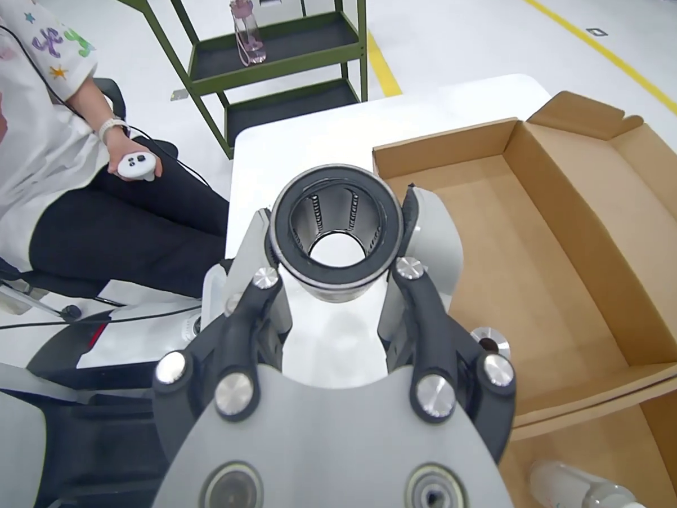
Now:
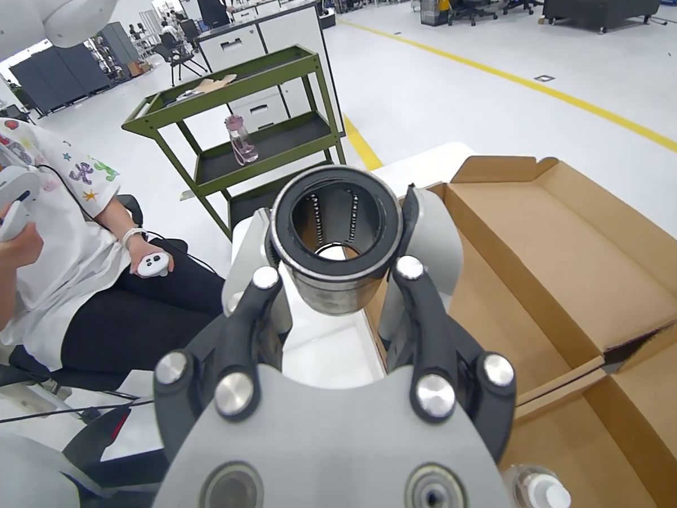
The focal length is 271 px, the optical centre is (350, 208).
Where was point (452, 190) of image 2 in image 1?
[528, 131]
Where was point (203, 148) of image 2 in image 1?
[200, 37]
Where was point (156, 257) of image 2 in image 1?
[140, 157]
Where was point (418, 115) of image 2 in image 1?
[451, 44]
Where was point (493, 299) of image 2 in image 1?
[550, 271]
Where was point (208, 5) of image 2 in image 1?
out of view
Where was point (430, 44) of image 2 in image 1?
out of view
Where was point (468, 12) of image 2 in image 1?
out of view
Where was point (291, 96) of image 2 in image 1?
out of view
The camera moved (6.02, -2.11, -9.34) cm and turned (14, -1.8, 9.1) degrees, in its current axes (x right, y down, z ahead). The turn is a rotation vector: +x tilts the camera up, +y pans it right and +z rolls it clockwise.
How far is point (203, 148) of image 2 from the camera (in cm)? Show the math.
In image 1: (200, 37)
Lens distortion: small
Corrected for the turn = (200, 37) rotated by (-14, 1.8, -9.1) degrees = (208, 142)
Shift in y = 142 − 148 = -6 px, too small to triangulate
Estimated depth ≈ 233.5 cm
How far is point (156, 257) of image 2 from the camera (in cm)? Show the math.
In image 1: (140, 157)
Lens distortion: small
Corrected for the turn = (140, 157) rotated by (-14, 1.8, -9.1) degrees = (153, 256)
Shift in x = 153 − 156 = -3 px, too small to triangulate
Estimated depth ≈ 59.9 cm
